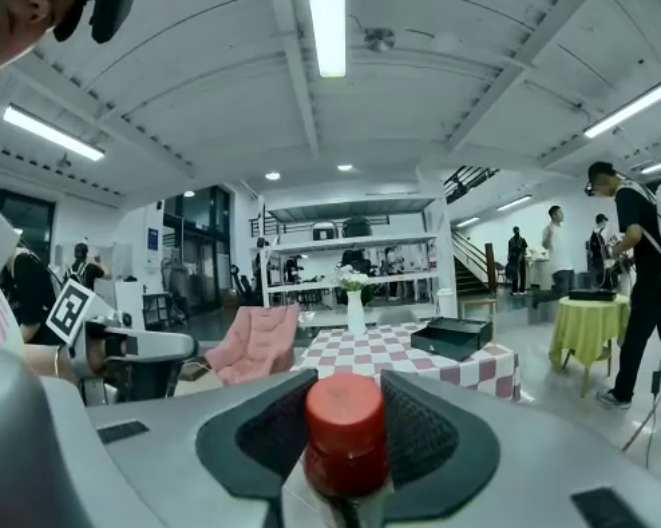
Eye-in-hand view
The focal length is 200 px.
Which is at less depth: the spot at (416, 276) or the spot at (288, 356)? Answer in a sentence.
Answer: Between the spot at (416, 276) and the spot at (288, 356), the one more in the foreground is the spot at (288, 356).
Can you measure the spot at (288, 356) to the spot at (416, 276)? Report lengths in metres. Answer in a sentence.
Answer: The distance from the spot at (288, 356) to the spot at (416, 276) is 1.45 metres.
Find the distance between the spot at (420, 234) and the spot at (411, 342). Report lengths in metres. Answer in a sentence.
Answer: The 3D distance between the spot at (420, 234) and the spot at (411, 342) comes to 1.50 metres.
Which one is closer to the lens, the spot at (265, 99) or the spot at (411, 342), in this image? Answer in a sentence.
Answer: Depth-wise, of the spot at (265, 99) and the spot at (411, 342), the nearer is the spot at (411, 342).
